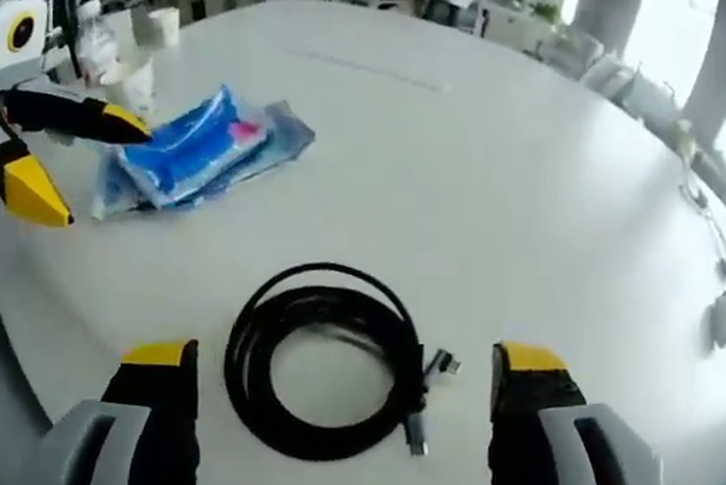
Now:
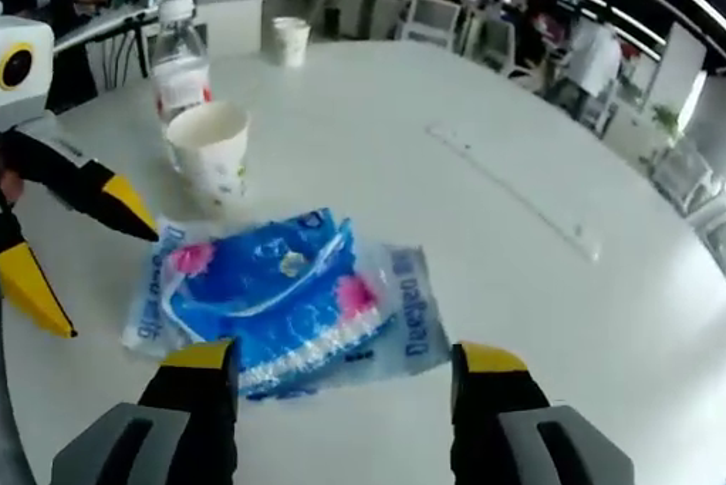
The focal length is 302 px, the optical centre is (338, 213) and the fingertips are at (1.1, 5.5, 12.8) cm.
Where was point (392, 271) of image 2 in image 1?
[265, 114]
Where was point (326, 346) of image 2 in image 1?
[227, 161]
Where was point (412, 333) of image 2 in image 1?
[287, 139]
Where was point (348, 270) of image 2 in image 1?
[235, 119]
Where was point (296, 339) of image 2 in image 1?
[207, 160]
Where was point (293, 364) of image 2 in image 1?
[207, 177]
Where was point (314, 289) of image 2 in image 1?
[213, 131]
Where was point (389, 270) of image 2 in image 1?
[264, 114]
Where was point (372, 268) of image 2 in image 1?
[253, 119]
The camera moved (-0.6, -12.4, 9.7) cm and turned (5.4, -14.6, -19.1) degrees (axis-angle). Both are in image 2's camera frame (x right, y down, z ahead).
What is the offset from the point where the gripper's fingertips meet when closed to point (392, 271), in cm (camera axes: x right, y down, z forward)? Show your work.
Match in image 1: (265, 114)
Lens distortion: too large to triangulate
Depth ≈ 22.1 cm
Right of the camera ≈ 4.0 cm
Down from the camera ≈ 4.4 cm
From the fingertips = (right, down, depth) − fingertips = (4.0, 4.4, 22.1) − (1.1, 5.5, 12.8) = (2.9, -1.1, 9.3) cm
If I closed now, would that point be between the fingertips? no
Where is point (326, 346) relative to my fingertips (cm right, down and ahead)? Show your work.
Match in image 1: (227, 161)
Lens distortion: too large to triangulate
Depth ≈ 17.4 cm
Right of the camera ≈ -0.8 cm
Down from the camera ≈ 8.2 cm
From the fingertips = (right, down, depth) − fingertips = (-0.8, 8.2, 17.4) − (1.1, 5.5, 12.8) = (-1.9, 2.7, 4.6) cm
If I closed now, would that point be between the fingertips? no
